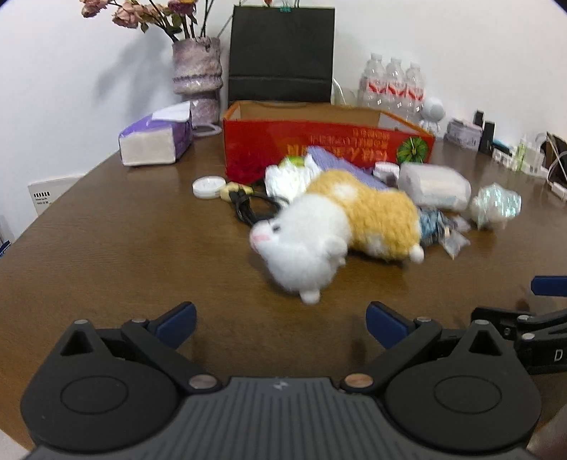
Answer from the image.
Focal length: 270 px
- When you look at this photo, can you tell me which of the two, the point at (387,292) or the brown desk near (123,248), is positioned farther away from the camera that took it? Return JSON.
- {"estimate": "brown desk near (123,248)"}
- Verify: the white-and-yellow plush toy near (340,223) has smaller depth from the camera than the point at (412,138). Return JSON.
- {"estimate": true}
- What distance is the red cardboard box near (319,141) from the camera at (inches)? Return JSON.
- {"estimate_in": 14.3}
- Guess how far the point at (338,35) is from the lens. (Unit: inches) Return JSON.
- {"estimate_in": 23.7}
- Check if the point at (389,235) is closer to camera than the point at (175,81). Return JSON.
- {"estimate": true}
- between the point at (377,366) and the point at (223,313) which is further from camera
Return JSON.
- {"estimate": "point at (223,313)"}
